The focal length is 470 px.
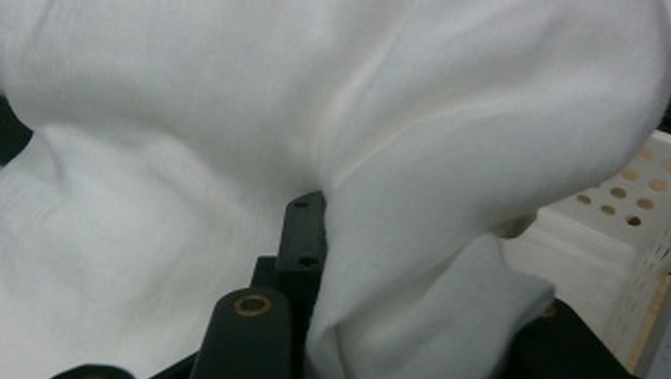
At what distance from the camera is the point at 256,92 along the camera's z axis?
9.6cm

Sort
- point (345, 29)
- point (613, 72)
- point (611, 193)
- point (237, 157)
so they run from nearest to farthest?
point (613, 72) → point (345, 29) → point (237, 157) → point (611, 193)

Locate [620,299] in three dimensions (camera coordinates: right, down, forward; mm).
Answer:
(170, 66, 282)

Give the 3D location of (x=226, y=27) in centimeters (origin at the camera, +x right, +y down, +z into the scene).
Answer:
(-2.2, -3.3, 9.6)

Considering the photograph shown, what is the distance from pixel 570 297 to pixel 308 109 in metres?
0.256

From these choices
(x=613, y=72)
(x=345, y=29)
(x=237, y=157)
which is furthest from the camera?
(x=237, y=157)

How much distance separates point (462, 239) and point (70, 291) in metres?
0.097

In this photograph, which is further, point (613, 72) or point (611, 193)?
point (611, 193)

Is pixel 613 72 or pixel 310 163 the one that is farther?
pixel 310 163

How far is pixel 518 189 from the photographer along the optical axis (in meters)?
0.065

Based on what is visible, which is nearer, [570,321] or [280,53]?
[570,321]

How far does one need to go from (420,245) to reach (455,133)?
0.017m

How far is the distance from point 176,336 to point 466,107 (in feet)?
0.283

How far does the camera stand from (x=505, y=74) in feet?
0.222

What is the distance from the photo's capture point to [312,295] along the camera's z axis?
3.15 inches

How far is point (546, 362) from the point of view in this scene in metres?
0.061

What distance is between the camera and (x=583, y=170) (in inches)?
2.53

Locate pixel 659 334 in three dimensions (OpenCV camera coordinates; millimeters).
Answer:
(129, 58, 189)

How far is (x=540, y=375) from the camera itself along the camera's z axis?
59mm

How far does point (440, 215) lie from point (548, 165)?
1.5cm

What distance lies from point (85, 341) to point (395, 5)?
0.100 meters

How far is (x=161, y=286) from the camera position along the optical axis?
0.115m

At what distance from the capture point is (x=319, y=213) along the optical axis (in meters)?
0.095
